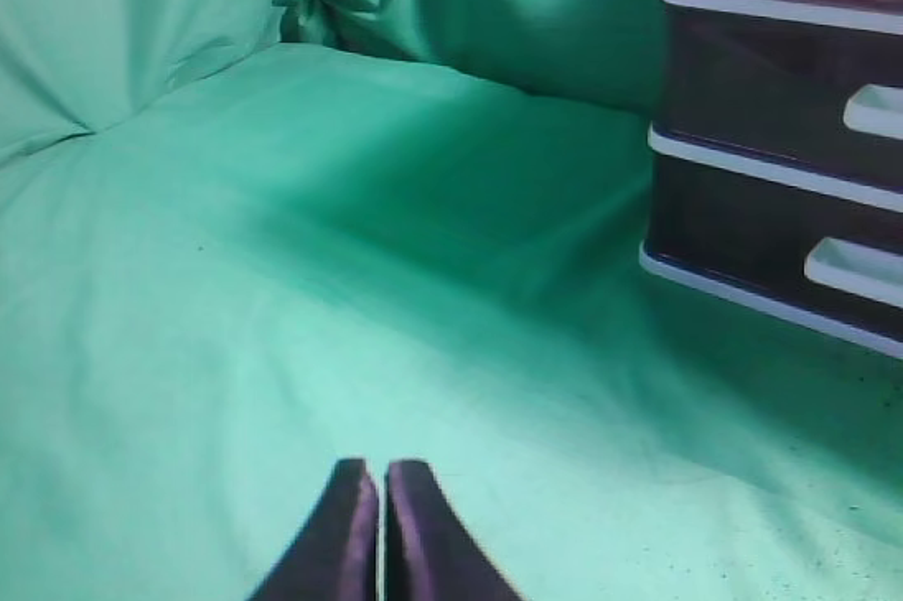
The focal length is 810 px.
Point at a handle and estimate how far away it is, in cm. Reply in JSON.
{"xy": [867, 272], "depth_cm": 43.6}
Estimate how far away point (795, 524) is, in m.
0.380
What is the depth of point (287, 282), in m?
0.607
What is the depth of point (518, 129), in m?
0.758
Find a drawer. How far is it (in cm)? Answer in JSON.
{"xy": [740, 237], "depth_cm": 50.3}
